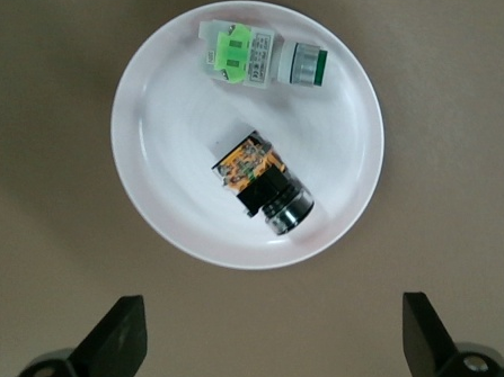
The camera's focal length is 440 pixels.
Please report the distance between the fingertips and the switch @ (261, 60). Measure in cm. Format: JSON

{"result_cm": 15.2}

Estimate how much forward motion is left before the fingertips draw level with the plate @ (165, 141). Measure in cm. Format: JSON

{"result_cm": 15.6}

Looking down from my wrist, is the plate @ (165, 141) off to my left? Format: JSON

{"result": true}

The plate @ (165, 141) relative to the end effector axis, up/down, as seen from the wrist camera (cm)? Format: JSON Count down as positive.

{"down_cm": -4.3}

